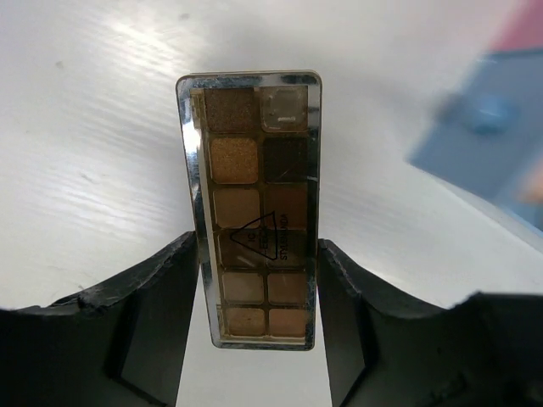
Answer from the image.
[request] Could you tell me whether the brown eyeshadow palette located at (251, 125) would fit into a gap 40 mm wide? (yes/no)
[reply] no
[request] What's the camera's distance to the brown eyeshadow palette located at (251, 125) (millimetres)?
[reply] 126 mm
